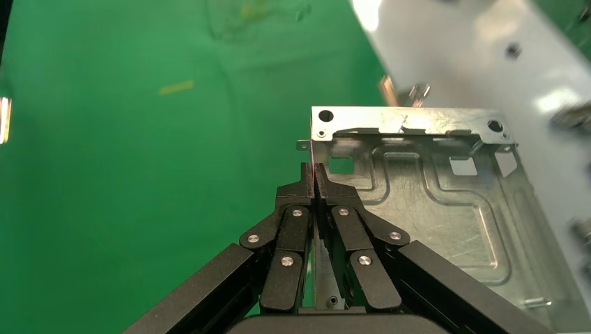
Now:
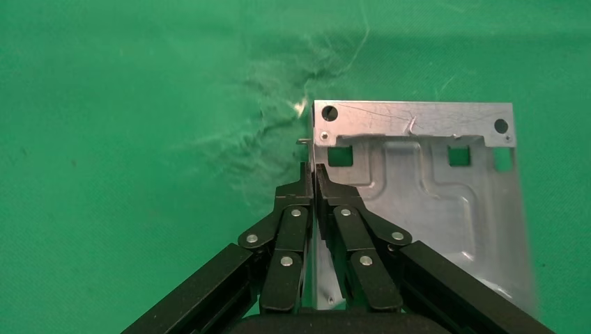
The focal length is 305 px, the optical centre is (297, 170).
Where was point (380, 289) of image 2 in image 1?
on the gripper
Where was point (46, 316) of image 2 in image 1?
out of view
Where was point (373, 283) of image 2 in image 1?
on the gripper
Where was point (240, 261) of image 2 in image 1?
on the gripper
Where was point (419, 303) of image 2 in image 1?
on the gripper
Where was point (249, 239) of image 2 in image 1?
on the gripper
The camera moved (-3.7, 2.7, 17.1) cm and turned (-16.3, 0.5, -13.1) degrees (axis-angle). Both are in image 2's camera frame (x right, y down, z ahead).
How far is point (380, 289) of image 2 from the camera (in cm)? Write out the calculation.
Match in image 1: it moves with the camera, so can't triangulate
Depth ≈ 7.9 cm
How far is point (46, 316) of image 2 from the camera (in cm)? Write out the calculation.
Match in image 1: out of view, so can't triangulate
Depth ≈ 16.4 cm
